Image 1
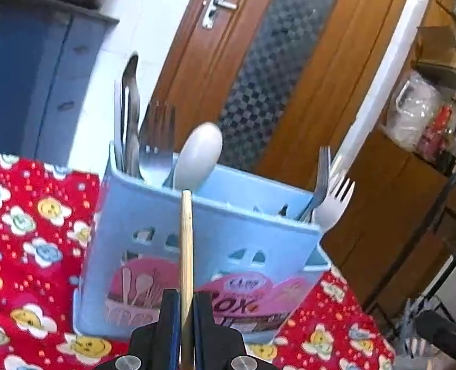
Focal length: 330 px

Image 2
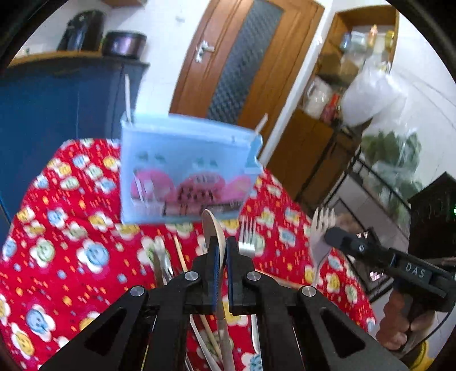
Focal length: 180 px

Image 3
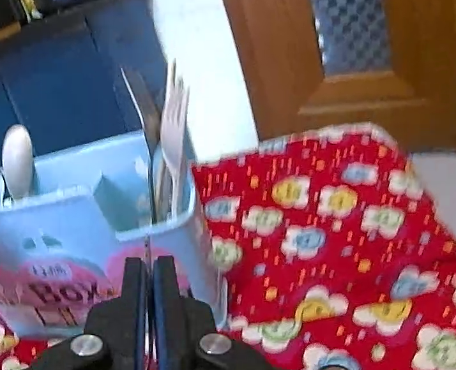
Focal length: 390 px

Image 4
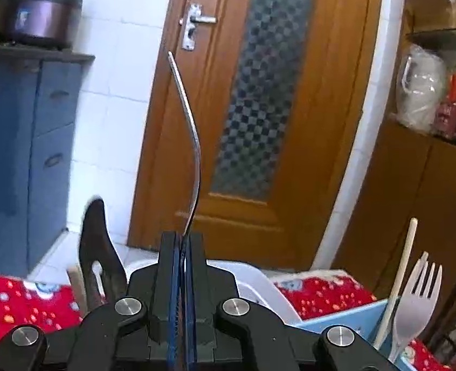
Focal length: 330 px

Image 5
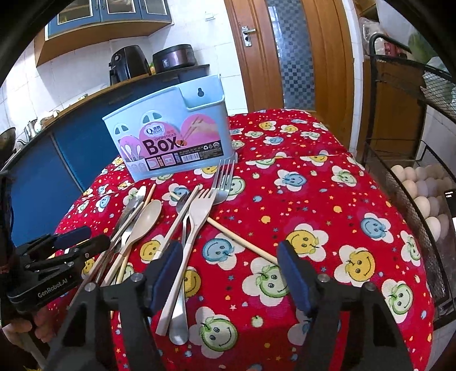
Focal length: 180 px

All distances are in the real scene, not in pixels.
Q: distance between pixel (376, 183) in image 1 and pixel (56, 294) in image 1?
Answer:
about 116.5 cm
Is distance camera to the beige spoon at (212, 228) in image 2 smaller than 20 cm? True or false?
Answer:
true
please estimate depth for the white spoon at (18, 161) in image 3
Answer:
about 25.8 cm
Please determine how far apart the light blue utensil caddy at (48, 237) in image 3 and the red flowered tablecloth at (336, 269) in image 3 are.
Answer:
about 21.1 cm
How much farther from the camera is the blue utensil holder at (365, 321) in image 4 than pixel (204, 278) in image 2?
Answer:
11.8 cm
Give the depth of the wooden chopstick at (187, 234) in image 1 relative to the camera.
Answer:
about 14.1 cm
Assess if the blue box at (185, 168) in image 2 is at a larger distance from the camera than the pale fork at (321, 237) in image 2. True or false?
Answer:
true
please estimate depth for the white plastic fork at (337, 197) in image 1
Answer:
about 28.1 cm
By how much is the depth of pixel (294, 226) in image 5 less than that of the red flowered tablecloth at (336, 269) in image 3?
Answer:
14.4 cm
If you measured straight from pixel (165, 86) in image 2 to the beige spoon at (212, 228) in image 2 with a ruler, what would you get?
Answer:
about 138.5 cm
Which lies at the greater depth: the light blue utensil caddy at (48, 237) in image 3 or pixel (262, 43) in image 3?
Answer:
pixel (262, 43) in image 3
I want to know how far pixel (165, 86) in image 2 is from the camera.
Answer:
about 110.7 cm
